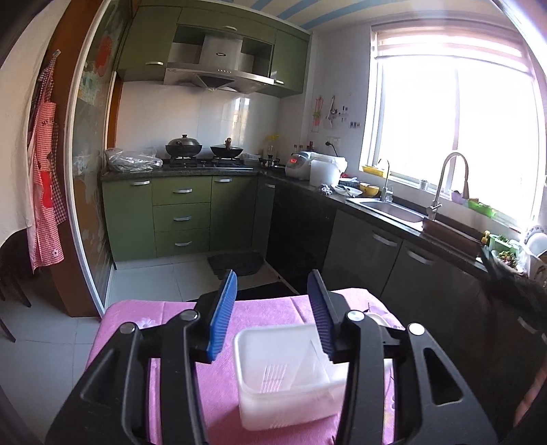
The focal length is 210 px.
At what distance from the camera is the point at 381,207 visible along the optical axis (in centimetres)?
116.8

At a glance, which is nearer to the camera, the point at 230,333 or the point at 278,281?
the point at 230,333

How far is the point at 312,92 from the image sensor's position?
180.7 cm

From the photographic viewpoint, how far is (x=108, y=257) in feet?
4.271

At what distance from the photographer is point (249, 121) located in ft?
6.865

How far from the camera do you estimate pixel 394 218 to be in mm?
859

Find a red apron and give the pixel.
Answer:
[44,164]

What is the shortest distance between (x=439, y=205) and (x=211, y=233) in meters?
1.689

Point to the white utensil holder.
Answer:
[291,377]

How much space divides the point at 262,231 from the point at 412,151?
1.384 m

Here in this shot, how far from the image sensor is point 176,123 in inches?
66.83

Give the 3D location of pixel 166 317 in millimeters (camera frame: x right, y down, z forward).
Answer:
(-194, 170, 326)

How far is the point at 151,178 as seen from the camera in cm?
133.1

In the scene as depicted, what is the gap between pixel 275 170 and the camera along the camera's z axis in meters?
1.779

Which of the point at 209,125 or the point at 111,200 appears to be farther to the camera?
the point at 209,125

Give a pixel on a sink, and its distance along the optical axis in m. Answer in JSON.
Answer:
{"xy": [393, 209], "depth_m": 1.152}

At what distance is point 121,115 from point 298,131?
1.755 metres

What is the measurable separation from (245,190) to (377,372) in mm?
1764

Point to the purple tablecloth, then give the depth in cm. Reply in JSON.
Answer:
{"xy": [157, 318], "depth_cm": 31.6}

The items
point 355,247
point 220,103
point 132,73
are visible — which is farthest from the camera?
point 220,103

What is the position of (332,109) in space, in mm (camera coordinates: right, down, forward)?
(555, -1051, 1655)
